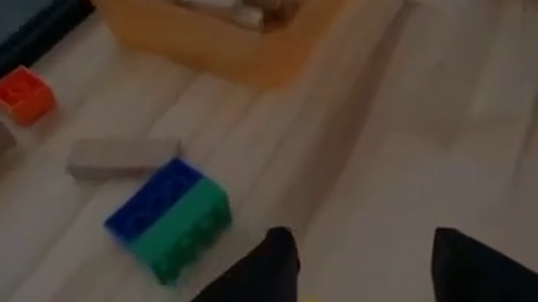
Prompt: To bring the green brick at (168,248) into the middle of the view after focusing on the orange brick at (22,93), should I tell the operator to pan right or left?
Response: right

Prompt: Suppose you stand behind the camera facing the same way. Which shoulder, right or left, is the green brick at (168,248) farther from?
Response: right

Prompt: If you swept your eyes down from the top edge of the picture, which of the orange brick at (22,93) or the small blue block at (174,179) would you come to first?
Response: the orange brick

Prompt: If this photo were cropped to just its right half, would most of the small blue block at (174,179) survive the crop?
Response: no

Prompt: If objects were handed over in order from the top of the image to the bottom, which of the orange brick at (22,93) or the green brick at (168,248) would be handed over last?
Response: the green brick

Prompt: Which side of the small blue block at (174,179), right or left from the camera's view, is farther from the orange brick at (22,93) for a hand to reach in?
Response: right

